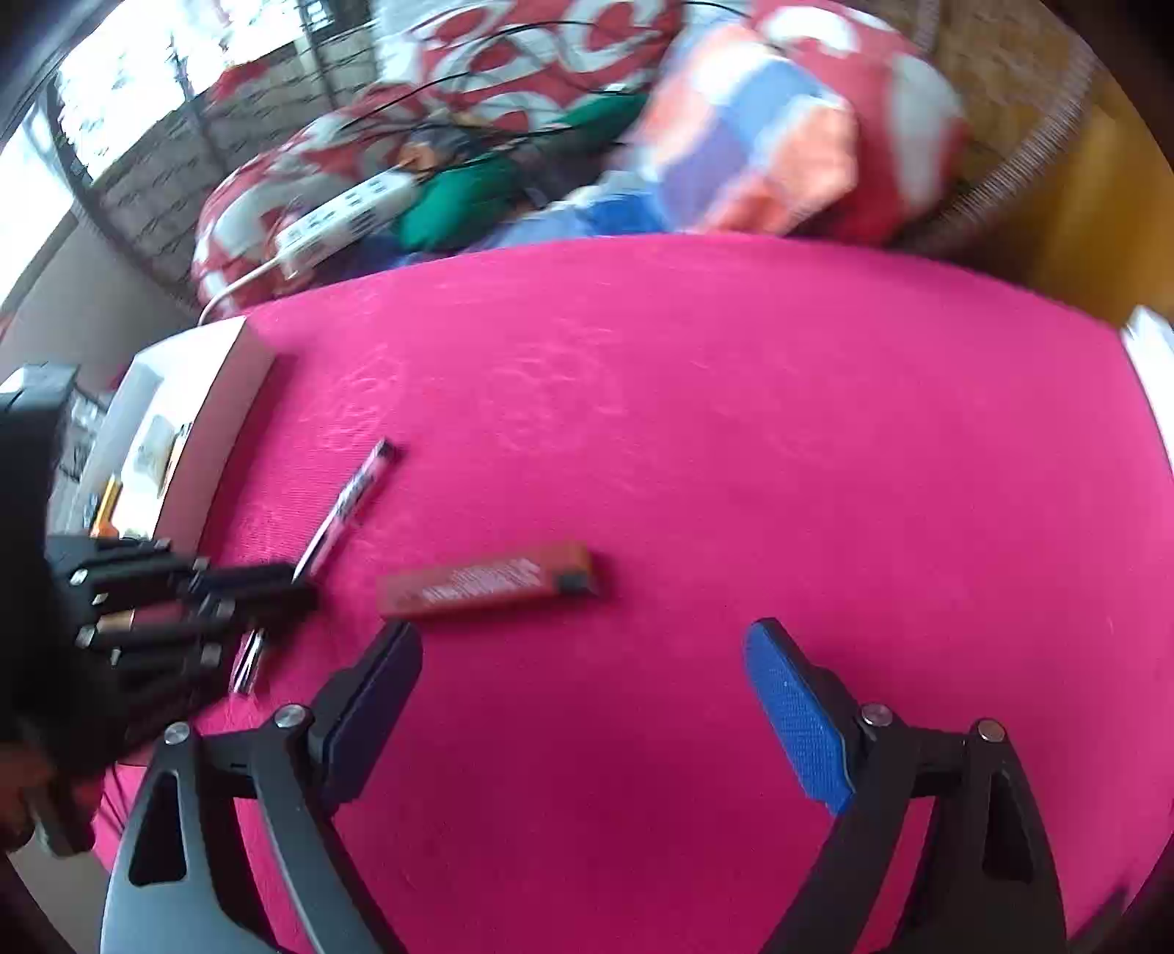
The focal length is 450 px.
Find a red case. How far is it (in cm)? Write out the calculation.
Position in the image: (487, 580)
Endpoints: (484, 559), (491, 609)
Size in the image = √((491 - 484)² + (609 - 559)²) = 50 px
Real size ≈ 1.7 cm
Distance = focal length · real size / size in the image = 450 · 1.7 / 50 = 15.3 cm
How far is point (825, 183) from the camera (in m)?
0.150
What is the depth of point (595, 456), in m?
0.169
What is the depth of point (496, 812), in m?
0.126
